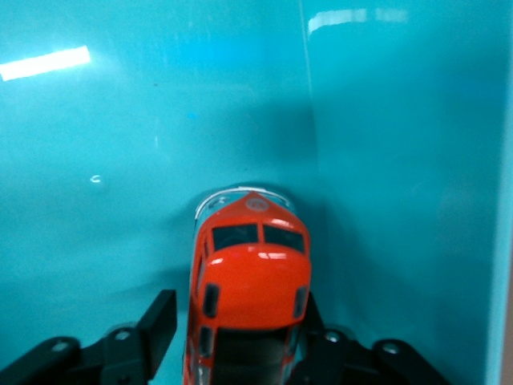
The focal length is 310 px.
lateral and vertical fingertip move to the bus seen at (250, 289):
0.8 cm right / 3.3 cm up.
